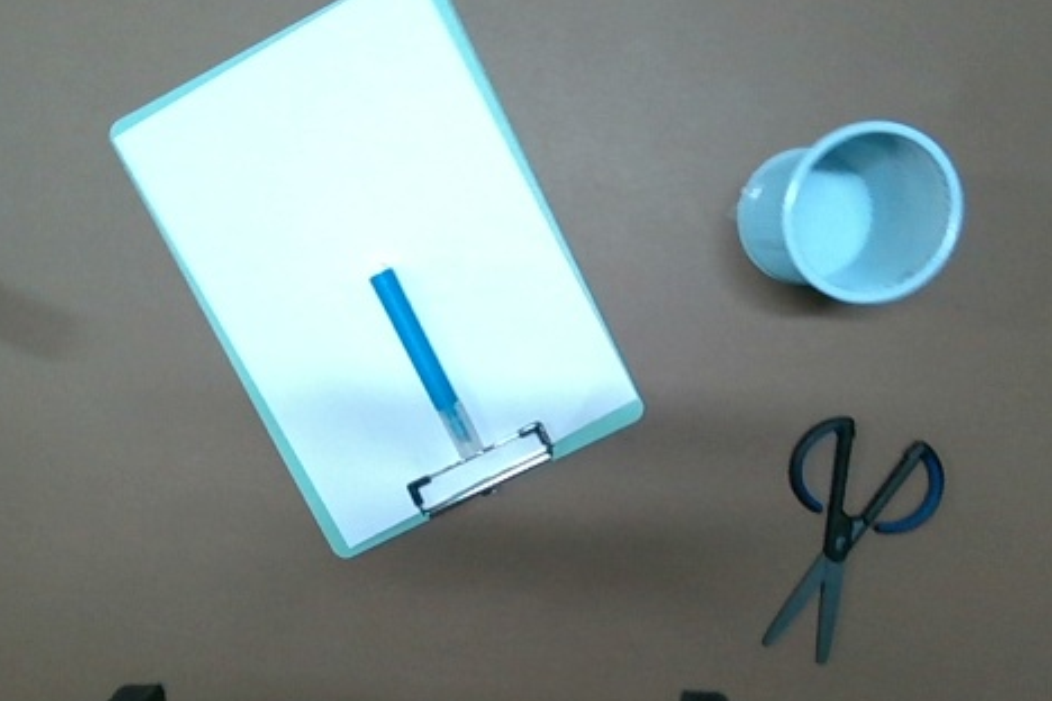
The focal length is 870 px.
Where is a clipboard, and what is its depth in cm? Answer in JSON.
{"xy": [340, 156], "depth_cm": 53.2}
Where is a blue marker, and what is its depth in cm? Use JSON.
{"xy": [385, 281], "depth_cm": 52.9}
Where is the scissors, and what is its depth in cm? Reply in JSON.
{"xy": [846, 529], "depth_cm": 55.2}
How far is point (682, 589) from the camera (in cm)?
56.7
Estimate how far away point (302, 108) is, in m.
0.53
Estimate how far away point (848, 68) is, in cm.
51.6
